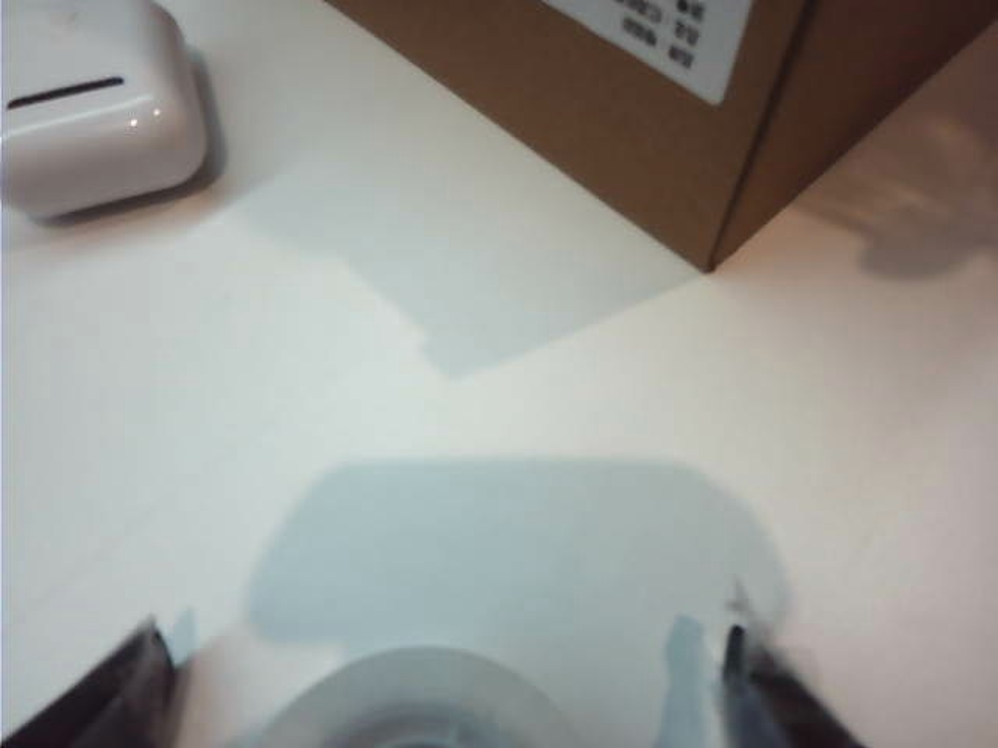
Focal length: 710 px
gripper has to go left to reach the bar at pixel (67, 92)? Yes.
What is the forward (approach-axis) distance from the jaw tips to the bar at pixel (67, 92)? 2.8 inches.
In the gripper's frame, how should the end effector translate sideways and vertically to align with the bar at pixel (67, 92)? 2.8 inches left, then 2.4 inches up.
